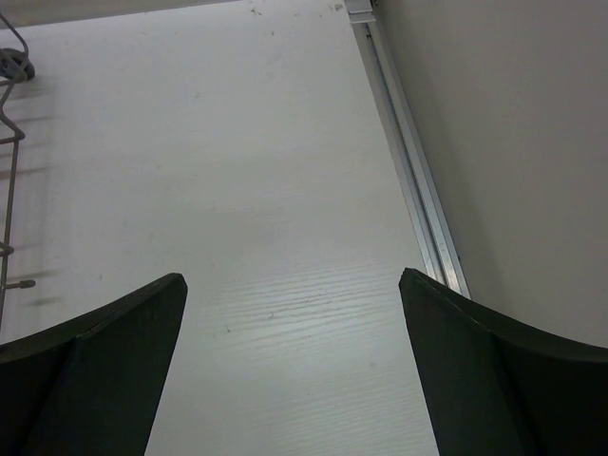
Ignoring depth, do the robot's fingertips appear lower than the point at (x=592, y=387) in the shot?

No.

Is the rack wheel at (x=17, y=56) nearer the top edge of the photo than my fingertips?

Yes.

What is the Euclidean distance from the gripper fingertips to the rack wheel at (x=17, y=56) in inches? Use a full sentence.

The separation between the fingertips and the rack wheel at (x=17, y=56) measures 16.5 inches.

